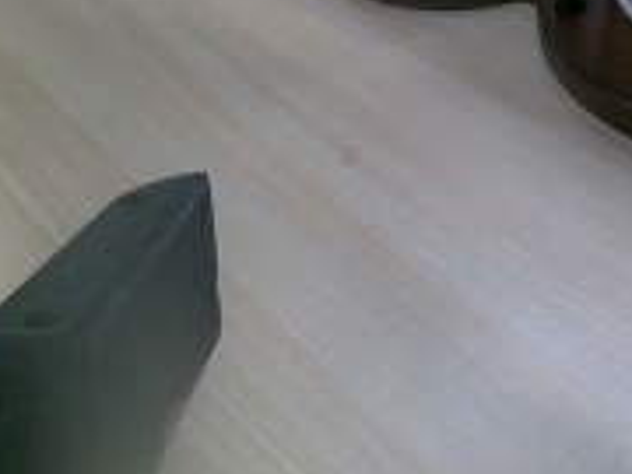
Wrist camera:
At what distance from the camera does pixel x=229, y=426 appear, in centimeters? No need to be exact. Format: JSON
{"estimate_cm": 16}

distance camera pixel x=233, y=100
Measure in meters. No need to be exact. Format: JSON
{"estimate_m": 0.22}

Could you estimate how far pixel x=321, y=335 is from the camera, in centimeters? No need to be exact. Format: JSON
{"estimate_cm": 17}

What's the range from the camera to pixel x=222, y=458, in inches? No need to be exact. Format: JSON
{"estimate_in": 6}

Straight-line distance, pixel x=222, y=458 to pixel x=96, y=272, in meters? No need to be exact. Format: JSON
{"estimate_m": 0.09}

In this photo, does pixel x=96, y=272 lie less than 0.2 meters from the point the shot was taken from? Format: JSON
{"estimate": true}

